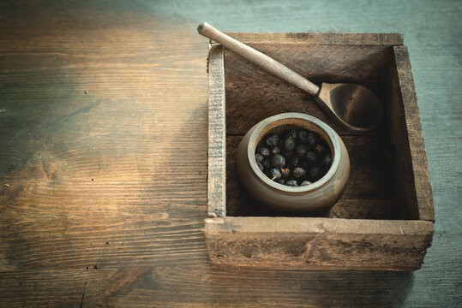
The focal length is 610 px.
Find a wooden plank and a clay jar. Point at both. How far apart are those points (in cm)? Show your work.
Wooden plank: pixel (318, 243), depth ≈ 41.6 cm
Clay jar: pixel (288, 193), depth ≈ 41.4 cm
Offset across the image ≈ 4.0 cm
Depth offset = 41.6 - 41.4 = 0.2 cm
Straight-line distance = sqrt(offset across the image^2 + depth offset^2) = sqrt(4.0^2 + 0.2^2) = 4.0 cm
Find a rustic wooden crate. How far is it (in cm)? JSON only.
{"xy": [376, 159], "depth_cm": 48.2}
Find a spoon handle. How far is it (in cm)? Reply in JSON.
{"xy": [258, 58], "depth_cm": 45.3}
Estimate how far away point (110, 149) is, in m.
0.523
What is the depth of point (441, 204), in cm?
49.7
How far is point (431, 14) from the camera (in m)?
0.580
